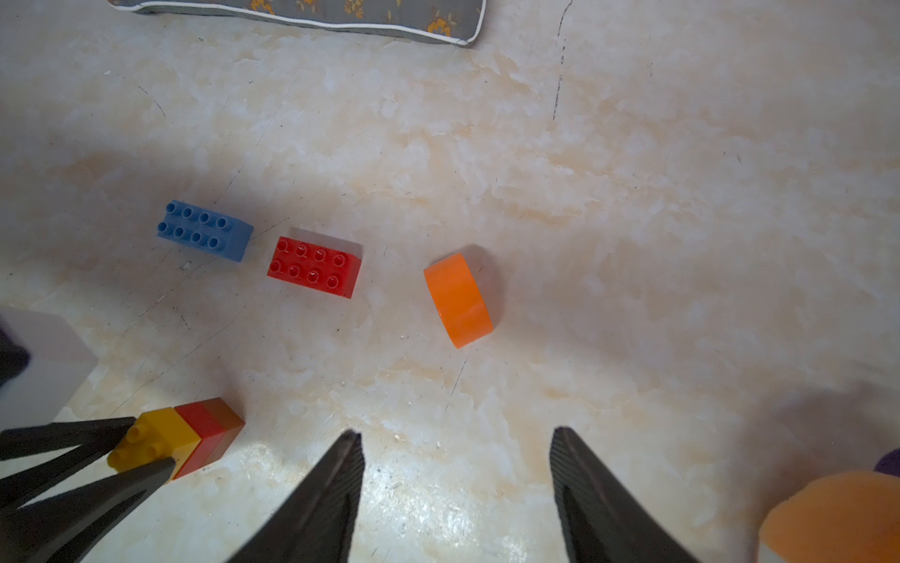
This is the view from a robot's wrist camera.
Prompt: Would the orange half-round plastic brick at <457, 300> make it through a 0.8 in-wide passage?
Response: No.

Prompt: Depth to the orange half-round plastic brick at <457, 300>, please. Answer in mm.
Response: 222 mm.

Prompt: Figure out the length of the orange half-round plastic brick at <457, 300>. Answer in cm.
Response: 6.0 cm.

